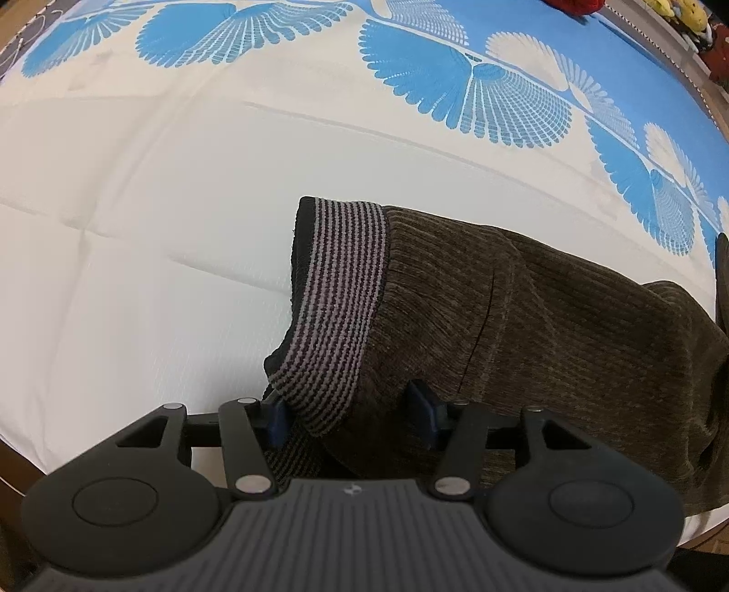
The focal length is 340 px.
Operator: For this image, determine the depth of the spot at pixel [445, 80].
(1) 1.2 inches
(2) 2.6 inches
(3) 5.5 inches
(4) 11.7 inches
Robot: (4) 11.7 inches
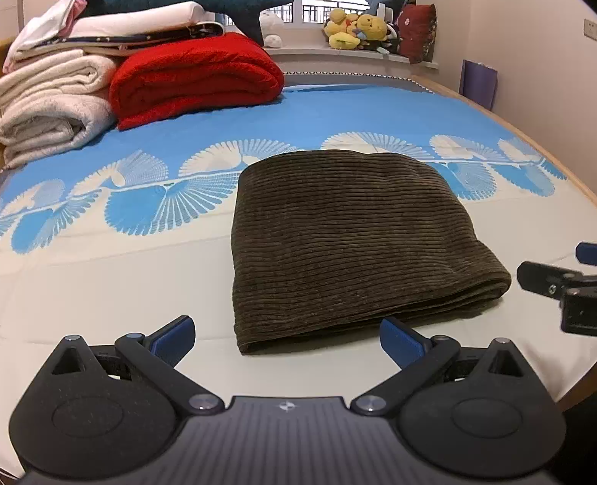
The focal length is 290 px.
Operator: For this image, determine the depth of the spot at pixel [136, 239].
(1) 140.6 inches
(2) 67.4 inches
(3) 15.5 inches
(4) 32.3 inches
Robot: (3) 15.5 inches
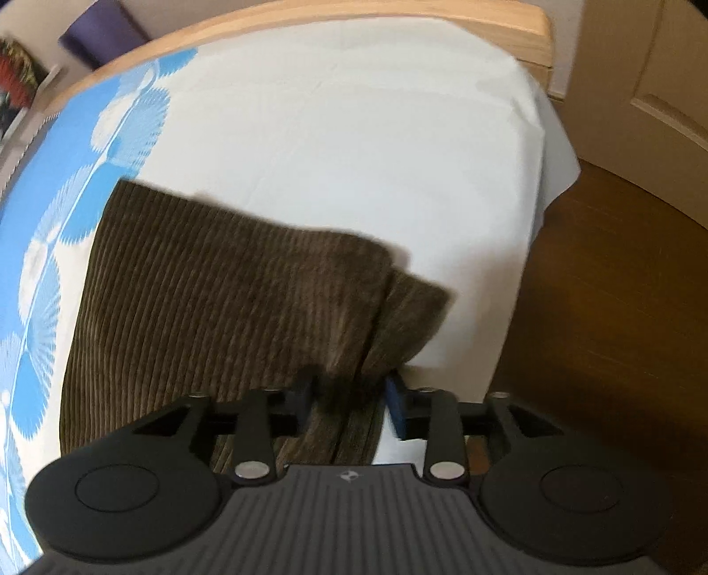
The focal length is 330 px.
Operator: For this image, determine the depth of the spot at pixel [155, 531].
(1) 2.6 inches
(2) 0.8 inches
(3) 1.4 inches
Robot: (3) 1.4 inches
